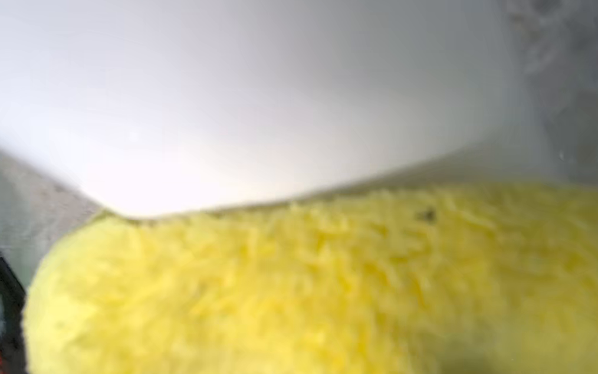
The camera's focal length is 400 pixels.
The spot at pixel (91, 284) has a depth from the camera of 2.2in.
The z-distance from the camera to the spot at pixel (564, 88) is 7.6in.
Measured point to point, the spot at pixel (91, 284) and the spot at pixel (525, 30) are 8.8in apart.
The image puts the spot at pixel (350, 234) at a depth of 2.0in.
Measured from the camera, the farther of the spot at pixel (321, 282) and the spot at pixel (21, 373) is the spot at pixel (21, 373).
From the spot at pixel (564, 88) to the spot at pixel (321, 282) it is 7.7in.
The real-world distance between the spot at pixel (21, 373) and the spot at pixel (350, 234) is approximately 15.4in.
